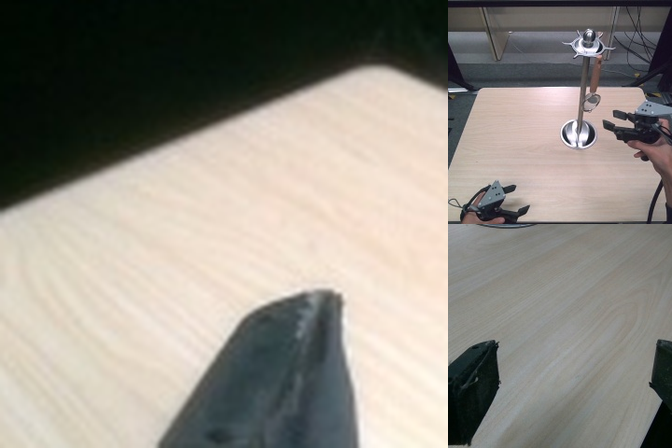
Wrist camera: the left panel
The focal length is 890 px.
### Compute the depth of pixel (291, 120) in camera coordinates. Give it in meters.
0.697 meters

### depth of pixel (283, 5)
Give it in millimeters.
1094 millimeters

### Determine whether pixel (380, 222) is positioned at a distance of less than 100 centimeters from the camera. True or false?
True

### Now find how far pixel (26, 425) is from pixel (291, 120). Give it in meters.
0.328 meters

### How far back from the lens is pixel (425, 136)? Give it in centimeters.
64.0 centimeters

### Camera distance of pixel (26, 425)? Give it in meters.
0.464 meters

